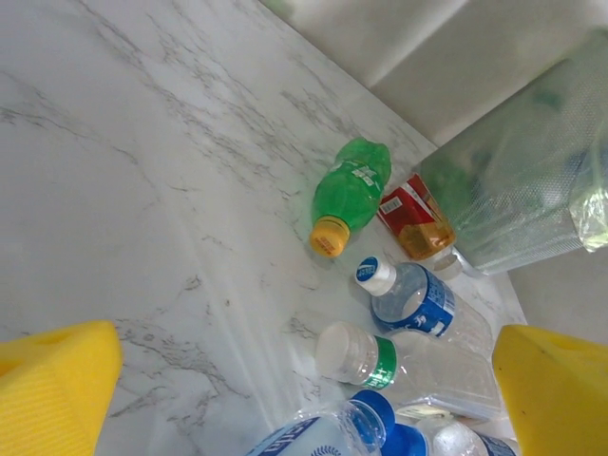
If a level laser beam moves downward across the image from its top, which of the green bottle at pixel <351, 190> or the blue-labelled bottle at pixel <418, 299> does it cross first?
the green bottle

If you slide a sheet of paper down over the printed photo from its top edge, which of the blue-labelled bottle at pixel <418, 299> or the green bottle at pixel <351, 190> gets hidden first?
the green bottle

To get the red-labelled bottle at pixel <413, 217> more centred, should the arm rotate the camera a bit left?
no

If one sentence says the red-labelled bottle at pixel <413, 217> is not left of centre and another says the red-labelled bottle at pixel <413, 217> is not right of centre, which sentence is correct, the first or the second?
the first

